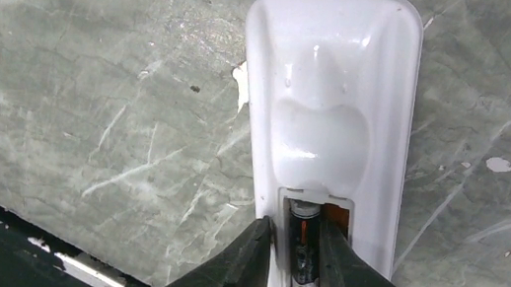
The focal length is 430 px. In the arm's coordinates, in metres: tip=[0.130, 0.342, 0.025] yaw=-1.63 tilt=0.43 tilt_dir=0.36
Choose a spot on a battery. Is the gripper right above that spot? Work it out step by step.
Battery: pixel (303, 225)
Going straight down, the gripper lands at: (293, 228)
Gap right in the image ~ 0.006 m
Gap up in the image ~ 0.005 m
Image right, in the arm's axes = (cos(yaw), sin(yaw)) = (cos(-1.63), sin(-1.63)) = (-0.059, -0.998)
Image up, in the arm's axes = (-sin(yaw), cos(yaw)) = (0.998, -0.059)
Move = gap right * image right + gap up * image up = 0.006 * (-0.059, -0.998) + 0.005 * (0.998, -0.059) = (0.005, -0.006) m
Goal = tip + move = (0.130, 0.342) + (0.005, -0.006) = (0.135, 0.336) m
Length of the move = sqrt(0.005**2 + (-0.006)**2) = 0.008 m
Lined up (within 0.02 m)? 0.008 < 0.02, so yes
